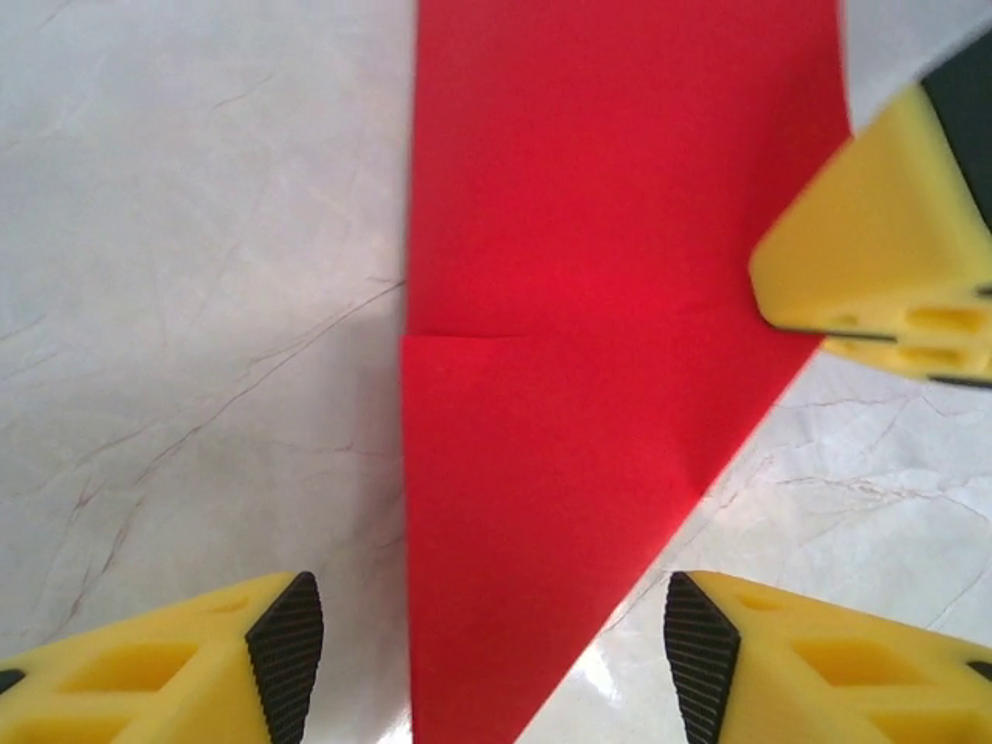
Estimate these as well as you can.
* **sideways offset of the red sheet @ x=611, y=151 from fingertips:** 32 mm right
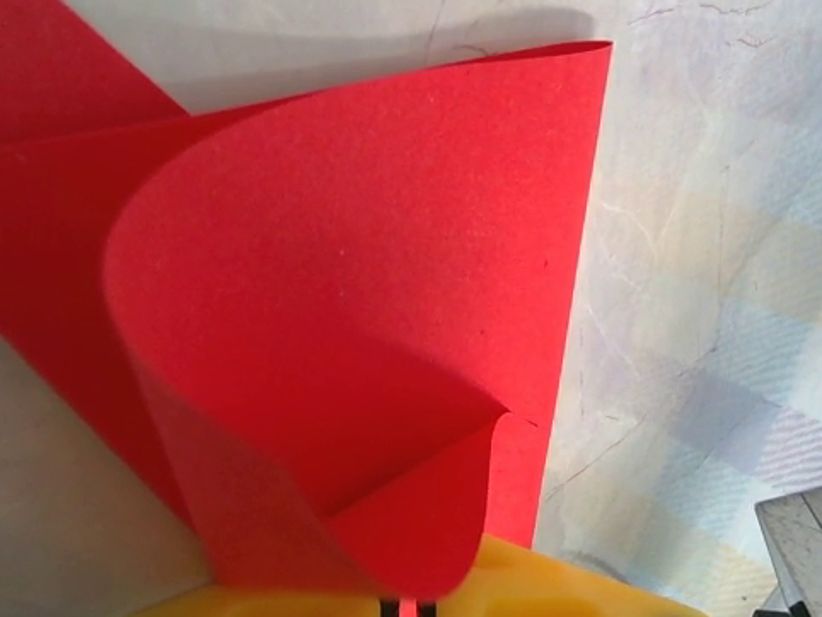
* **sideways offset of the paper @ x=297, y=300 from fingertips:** 12 mm left
